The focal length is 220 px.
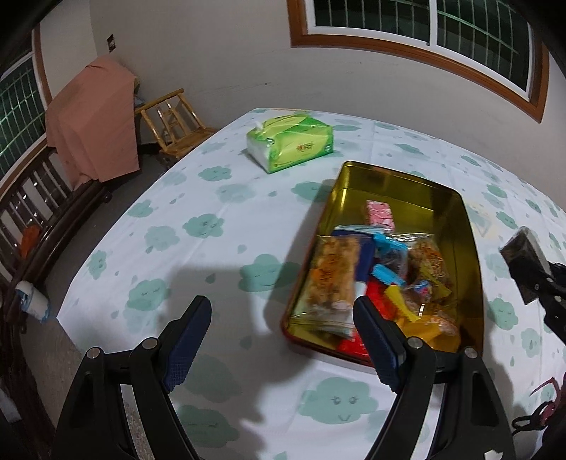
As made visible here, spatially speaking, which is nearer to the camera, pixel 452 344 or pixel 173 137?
pixel 452 344

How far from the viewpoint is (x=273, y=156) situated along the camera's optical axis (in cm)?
32.5

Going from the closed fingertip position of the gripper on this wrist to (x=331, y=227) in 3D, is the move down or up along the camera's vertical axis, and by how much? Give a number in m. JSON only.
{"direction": "up", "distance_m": 0.050}

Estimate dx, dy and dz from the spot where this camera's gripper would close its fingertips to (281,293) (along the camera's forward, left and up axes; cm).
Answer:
(8.4, 0.0, -1.8)

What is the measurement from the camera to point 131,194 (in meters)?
1.51

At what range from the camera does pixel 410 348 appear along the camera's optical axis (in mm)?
64

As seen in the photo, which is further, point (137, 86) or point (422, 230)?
point (137, 86)

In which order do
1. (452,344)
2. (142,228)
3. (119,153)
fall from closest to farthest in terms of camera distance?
1. (452,344)
2. (142,228)
3. (119,153)

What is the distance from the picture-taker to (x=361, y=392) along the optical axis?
14.4cm

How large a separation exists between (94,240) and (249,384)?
1.76 meters

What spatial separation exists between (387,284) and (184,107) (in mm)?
1774

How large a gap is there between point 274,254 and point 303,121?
238mm

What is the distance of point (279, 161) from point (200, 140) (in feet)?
3.83

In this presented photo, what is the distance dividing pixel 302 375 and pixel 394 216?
0.22m

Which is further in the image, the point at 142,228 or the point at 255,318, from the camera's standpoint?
the point at 142,228

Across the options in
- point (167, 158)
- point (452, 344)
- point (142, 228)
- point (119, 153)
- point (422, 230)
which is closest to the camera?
point (452, 344)

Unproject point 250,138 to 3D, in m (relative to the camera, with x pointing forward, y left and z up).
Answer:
(0.345, 0.054, 0.175)

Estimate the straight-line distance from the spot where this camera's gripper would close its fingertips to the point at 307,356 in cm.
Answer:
8.0

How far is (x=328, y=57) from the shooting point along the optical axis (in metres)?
0.83

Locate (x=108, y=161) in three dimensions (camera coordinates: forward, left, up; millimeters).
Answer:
(1298, 1453, 662)

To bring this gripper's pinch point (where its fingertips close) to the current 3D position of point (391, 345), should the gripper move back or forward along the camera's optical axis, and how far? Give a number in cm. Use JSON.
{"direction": "back", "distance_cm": 6.2}

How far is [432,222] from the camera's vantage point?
25.5 cm

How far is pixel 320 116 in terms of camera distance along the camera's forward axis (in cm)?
51.8

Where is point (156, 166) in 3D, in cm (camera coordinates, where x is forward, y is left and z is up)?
(176.1, 121.1, 71.2)

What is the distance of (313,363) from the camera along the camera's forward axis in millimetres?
167

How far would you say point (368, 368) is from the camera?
15.4 centimetres

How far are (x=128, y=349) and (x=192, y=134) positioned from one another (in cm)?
152.5
